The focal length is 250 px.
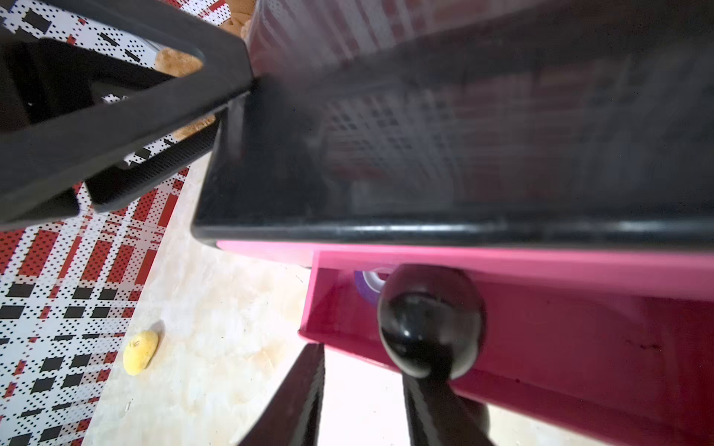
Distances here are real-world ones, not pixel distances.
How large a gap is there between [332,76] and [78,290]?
60.4cm

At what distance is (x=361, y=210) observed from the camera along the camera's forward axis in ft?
0.20

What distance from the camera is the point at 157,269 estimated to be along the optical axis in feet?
1.53

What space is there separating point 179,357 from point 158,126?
0.42 m

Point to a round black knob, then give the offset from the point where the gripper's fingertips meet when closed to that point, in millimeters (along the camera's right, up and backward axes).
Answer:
[430, 320], offset (19, 26, 29)

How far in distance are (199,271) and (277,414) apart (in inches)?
16.34

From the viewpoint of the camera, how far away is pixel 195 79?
75 mm

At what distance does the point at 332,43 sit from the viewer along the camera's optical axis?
0.08 meters

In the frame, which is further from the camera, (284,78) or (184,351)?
(184,351)

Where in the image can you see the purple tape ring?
(365, 287)

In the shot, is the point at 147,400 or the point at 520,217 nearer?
the point at 520,217

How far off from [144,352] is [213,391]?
6.31 inches

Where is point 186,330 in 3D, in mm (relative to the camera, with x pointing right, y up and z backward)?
(-257, -154, -374)

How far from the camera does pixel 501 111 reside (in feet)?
0.17

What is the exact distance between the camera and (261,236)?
0.07 metres

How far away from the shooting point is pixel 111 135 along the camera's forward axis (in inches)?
2.56

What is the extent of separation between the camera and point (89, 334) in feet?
1.46

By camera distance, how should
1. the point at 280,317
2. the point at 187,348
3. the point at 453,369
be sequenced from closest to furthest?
the point at 453,369 < the point at 280,317 < the point at 187,348

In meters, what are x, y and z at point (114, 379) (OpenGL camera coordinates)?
(-0.418, -0.255, -0.428)
